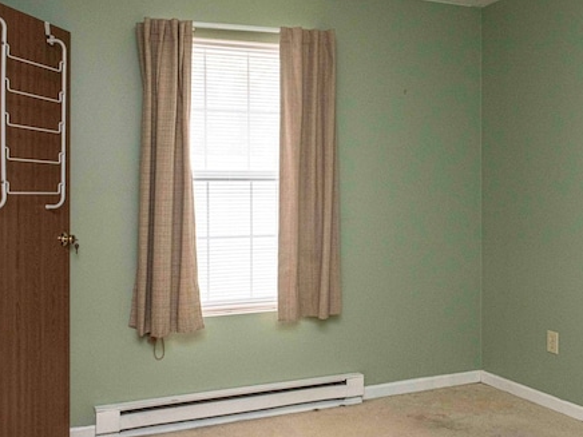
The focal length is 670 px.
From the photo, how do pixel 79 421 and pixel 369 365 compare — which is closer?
pixel 79 421

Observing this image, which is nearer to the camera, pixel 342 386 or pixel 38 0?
pixel 38 0

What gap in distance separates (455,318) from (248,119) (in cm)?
182

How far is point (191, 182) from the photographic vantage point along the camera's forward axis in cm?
337

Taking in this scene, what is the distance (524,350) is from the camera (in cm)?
394

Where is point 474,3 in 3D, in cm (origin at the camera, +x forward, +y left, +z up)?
(416, -113, 133)

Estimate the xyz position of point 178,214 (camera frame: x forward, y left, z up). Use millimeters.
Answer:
(3354, 564, 20)

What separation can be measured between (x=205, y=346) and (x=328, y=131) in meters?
1.34

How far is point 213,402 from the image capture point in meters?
3.48

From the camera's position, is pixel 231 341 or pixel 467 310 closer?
pixel 231 341

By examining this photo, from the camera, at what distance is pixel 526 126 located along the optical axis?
12.8 feet

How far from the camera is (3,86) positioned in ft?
8.99

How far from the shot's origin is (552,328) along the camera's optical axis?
3.74 metres

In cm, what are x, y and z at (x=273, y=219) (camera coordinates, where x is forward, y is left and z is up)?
(369, 10, -1)

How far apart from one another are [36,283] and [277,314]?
1287 mm

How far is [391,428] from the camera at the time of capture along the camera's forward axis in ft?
11.2

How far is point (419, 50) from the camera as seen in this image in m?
4.08

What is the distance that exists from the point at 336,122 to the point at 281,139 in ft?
1.30

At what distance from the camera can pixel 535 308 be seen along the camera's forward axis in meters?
3.86

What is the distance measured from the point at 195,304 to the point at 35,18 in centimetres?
154

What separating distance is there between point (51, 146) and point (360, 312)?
1946 mm
